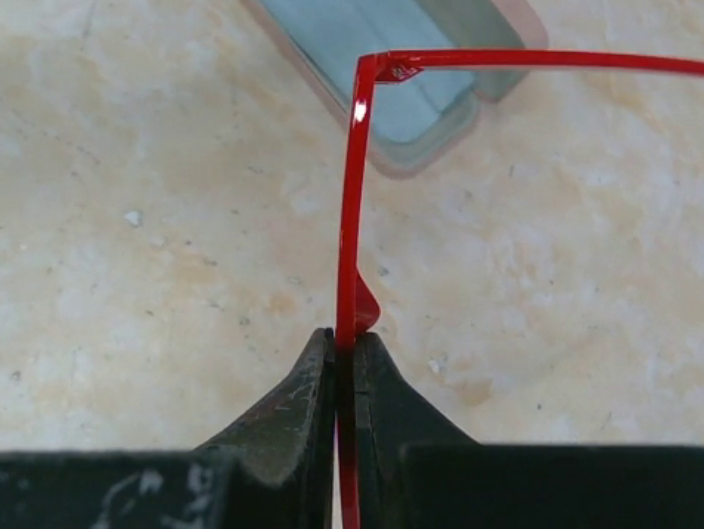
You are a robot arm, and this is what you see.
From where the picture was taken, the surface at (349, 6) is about 32.3cm away.
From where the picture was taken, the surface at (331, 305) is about 30.0cm away.
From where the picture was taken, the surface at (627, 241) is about 33.7cm away.
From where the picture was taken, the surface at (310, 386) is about 10.2cm away.
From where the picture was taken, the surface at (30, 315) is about 27.4cm away.
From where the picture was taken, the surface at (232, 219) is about 29.7cm away.
